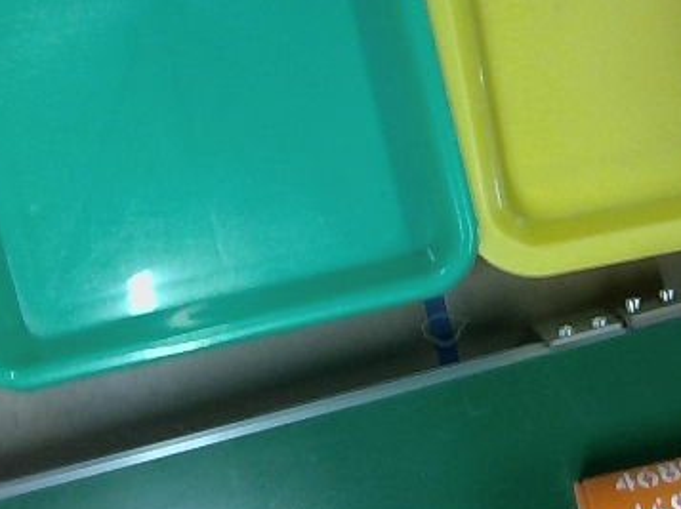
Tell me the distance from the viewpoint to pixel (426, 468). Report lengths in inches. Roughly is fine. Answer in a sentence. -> Along the camera's viewing axis, pixel (426, 468) is 15 in out.
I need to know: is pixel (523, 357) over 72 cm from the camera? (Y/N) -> N
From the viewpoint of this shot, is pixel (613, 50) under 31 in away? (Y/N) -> Y
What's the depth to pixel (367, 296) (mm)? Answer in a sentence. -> Pixel (367, 296) is at a depth of 415 mm.
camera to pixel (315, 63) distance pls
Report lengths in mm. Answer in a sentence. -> Measured from the camera, pixel (315, 63) is 431 mm away.
